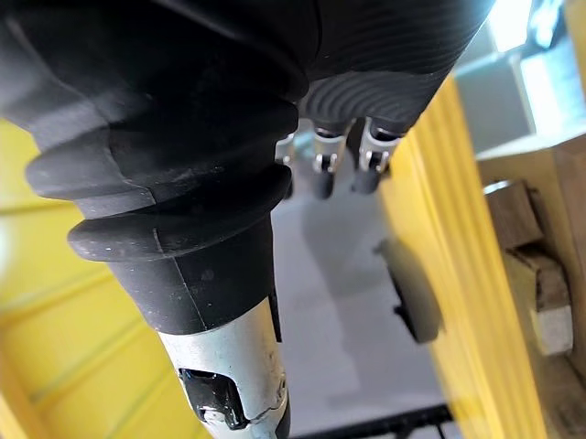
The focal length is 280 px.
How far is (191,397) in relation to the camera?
0.094 metres

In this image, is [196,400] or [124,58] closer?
[124,58]

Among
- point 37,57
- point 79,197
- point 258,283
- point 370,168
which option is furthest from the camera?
point 370,168

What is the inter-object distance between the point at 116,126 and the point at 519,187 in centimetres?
59.3

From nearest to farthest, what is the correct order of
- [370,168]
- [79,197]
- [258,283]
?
1. [79,197]
2. [258,283]
3. [370,168]

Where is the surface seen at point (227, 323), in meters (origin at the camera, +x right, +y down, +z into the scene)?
(-0.017, 0.028, 0.082)

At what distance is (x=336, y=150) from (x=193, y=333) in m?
0.129

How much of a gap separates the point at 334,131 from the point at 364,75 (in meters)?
0.063

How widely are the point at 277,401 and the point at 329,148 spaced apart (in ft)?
0.430

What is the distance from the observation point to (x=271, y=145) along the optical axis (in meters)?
0.067

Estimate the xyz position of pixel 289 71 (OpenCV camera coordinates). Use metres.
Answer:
(0.001, -0.035, 0.061)

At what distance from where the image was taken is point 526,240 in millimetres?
473

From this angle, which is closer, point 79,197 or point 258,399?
point 79,197

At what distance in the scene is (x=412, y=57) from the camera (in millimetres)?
78

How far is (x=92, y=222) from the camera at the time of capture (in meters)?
0.063

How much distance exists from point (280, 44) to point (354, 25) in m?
0.022

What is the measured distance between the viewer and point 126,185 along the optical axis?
53 millimetres

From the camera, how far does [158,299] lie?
74 mm

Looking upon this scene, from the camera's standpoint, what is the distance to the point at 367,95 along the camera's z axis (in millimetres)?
97

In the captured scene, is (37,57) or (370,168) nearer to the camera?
(37,57)

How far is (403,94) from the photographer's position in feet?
0.323

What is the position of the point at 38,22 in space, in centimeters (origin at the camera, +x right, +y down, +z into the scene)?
(-3.2, -2.7, 3.4)

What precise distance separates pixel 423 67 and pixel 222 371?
0.112m
